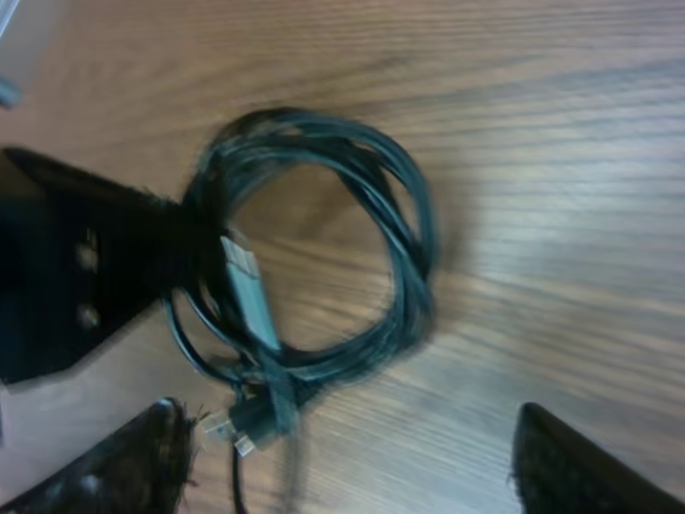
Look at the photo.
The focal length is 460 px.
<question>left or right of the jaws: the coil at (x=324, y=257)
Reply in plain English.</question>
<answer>left</answer>
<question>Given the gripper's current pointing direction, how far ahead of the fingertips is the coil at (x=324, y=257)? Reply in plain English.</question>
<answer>The coil at (x=324, y=257) is 19.8 cm ahead.</answer>
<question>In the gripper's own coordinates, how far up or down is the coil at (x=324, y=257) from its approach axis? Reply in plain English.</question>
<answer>Move the gripper 5.4 cm down.</answer>
